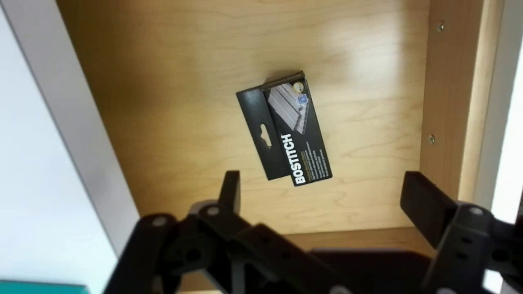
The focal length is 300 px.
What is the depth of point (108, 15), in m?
0.293
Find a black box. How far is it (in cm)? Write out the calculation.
Pixel: (286, 128)
Edge pixels: (269, 81), (302, 185)
Size in the image = √((302 - 269)² + (185 - 81)²) = 109 px
Physical size ≈ 11.7 cm
Distance from the camera = focal length · physical size / size in the image = 300 · 11.7 / 109 = 32.2 cm
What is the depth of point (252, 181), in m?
0.359
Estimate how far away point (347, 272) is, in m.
0.086
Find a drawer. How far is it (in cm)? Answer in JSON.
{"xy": [447, 101], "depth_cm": 25.1}
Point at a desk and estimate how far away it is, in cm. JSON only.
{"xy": [36, 163], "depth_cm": 18.4}
